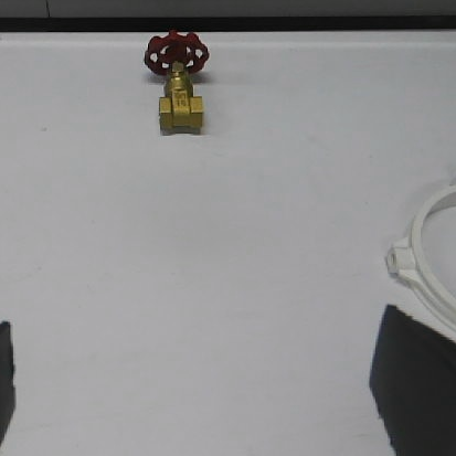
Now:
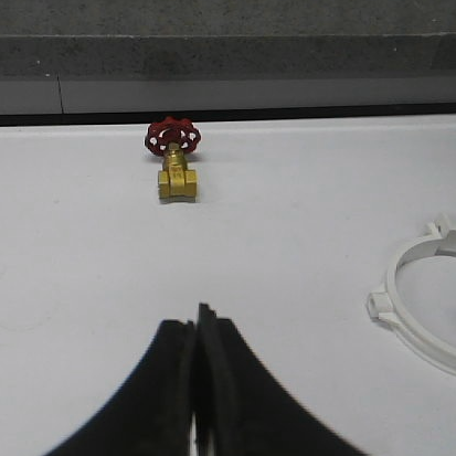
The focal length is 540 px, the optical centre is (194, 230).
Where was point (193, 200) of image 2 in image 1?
[199, 131]
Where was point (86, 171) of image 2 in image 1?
[78, 92]
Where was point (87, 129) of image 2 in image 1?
[78, 38]
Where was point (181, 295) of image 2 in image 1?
[184, 245]
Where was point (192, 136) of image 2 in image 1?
[199, 53]
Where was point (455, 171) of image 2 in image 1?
out of view
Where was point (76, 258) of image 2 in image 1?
[68, 199]
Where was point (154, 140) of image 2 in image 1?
[154, 57]
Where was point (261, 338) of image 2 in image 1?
[270, 296]
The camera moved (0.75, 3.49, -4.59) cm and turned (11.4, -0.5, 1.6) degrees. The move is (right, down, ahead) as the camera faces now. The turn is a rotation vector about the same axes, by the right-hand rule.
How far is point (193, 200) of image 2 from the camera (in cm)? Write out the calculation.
Match in image 1: (199, 131)
Lens distortion: small
With the camera's turn undone = (199, 131) rotated by (-11.4, 0.5, -1.6) degrees = (202, 239)
Shift in y = 239 - 200 = 39 px
Pixels from centre = 239 - 230 = 9 px
Depth = (focal length · move down - pixels from centre · move ahead) / shift = (540 · 3.49 - 9 · (-4.59)) / 39 = (1884.6 - (-41.31)) / 39 = 1925.91 / 39 = 49.4 cm
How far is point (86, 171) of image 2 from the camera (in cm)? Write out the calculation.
Match in image 1: (78, 92)
Lens distortion: small
With the camera's turn undone = (78, 92) rotated by (-11.4, 0.5, -1.6) degrees = (84, 206)
Shift in y = 206 - 171 = 35 px
Pixels from centre = 206 - 230 = -24 px
Depth = (focal length · move down - pixels from centre · move ahead) / shift = (540 · 3.49 - (-24) · (-4.59)) / 35 = (1884.6 - 110.16) / 35 = 1774.44 / 35 = 50.7 cm
